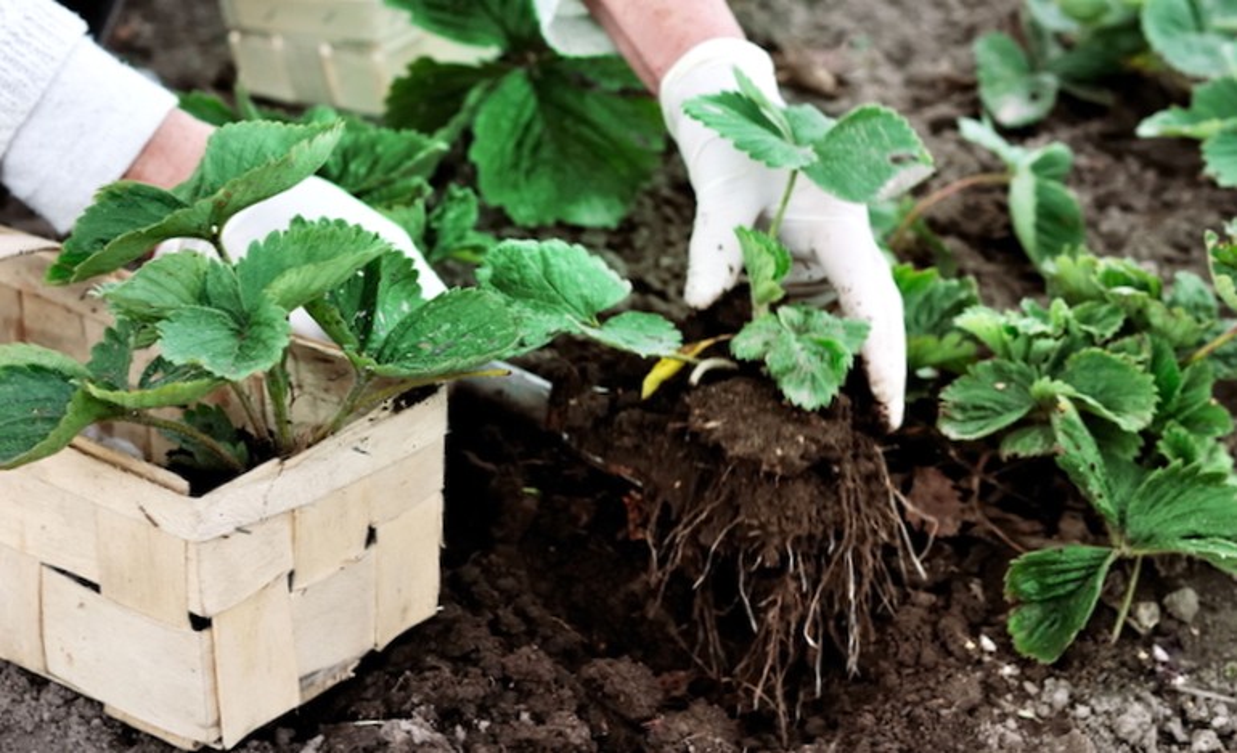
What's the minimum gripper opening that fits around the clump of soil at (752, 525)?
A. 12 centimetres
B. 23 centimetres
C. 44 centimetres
A. 12 centimetres
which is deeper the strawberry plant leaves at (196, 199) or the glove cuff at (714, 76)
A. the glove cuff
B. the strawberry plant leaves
A. the glove cuff
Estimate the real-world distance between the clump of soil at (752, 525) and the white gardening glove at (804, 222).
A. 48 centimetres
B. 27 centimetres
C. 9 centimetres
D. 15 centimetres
D. 15 centimetres
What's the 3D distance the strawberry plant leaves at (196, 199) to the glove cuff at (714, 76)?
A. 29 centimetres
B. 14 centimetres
A. 29 centimetres
